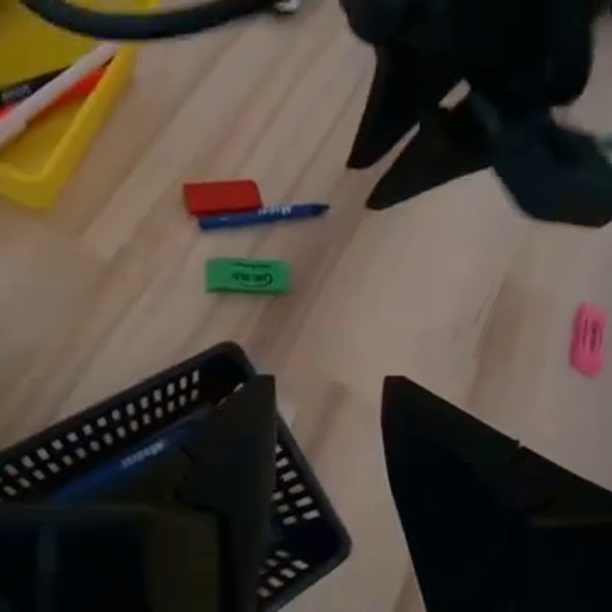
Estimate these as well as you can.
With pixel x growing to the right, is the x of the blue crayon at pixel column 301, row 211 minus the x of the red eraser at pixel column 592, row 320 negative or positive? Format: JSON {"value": "negative"}
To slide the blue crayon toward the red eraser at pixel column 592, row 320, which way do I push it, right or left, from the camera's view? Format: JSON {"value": "right"}
